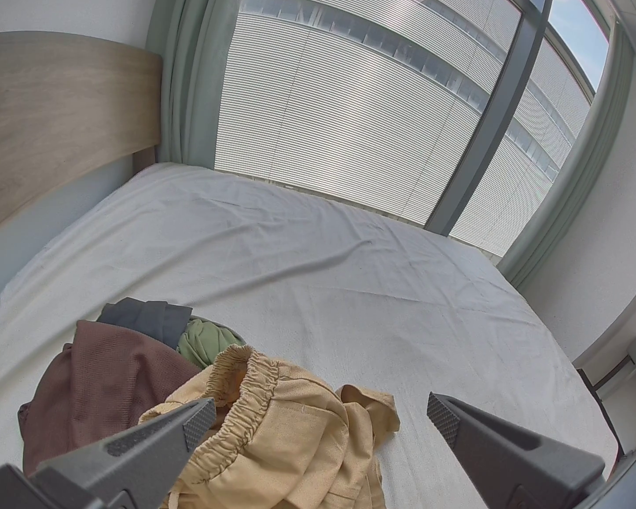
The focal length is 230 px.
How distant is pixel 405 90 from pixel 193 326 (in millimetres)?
1334

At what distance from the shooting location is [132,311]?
251 mm

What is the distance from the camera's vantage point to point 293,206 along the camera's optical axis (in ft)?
2.92

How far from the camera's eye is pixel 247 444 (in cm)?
12.8

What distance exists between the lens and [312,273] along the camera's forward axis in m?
0.55

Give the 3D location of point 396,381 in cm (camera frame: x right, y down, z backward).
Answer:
(14.4, 22.5, -35.8)

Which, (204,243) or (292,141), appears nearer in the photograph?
(204,243)

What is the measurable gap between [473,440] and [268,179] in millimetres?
1234

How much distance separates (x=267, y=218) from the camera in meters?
0.72

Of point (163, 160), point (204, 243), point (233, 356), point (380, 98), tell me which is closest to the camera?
point (233, 356)

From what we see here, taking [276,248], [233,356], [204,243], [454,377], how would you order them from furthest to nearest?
1. [276,248]
2. [204,243]
3. [454,377]
4. [233,356]

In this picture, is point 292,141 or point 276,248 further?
point 292,141

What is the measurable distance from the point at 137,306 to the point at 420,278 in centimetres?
74.8

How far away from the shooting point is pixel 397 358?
1.327 ft

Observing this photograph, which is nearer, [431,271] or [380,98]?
[431,271]

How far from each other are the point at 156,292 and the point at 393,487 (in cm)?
49.2

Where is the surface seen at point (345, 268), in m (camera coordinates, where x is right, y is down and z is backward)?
(0.074, 0.037, -0.615)

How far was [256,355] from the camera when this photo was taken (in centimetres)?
17.3

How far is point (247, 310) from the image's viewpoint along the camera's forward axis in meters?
0.39

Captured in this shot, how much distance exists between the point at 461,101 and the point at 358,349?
1.43m

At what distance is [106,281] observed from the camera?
1.069 ft

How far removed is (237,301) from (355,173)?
1.02 m

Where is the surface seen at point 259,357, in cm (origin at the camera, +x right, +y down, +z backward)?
(-4.9, 8.4, -17.3)
